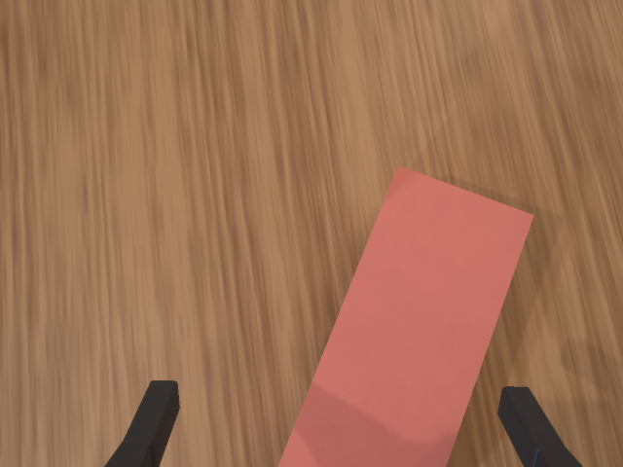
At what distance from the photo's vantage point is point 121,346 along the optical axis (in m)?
0.22

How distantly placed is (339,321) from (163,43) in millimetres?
165

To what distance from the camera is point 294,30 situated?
0.807 feet

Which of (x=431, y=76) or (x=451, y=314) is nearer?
(x=451, y=314)

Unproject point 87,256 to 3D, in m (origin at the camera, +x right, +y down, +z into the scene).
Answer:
(-0.102, 0.010, 0.232)

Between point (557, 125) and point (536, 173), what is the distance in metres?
0.03

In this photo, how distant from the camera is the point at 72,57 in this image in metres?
0.25

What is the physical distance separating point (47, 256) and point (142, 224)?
46 mm

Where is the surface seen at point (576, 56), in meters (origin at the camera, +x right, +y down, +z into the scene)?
(0.122, -0.081, 0.234)

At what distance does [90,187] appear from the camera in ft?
0.78

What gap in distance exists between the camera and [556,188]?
22.4 centimetres

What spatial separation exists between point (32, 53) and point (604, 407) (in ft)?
1.00

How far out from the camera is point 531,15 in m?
0.24

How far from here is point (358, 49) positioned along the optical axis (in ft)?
0.79

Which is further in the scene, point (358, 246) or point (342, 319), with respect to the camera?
point (358, 246)

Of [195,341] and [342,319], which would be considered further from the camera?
[195,341]

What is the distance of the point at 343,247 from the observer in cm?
22.5
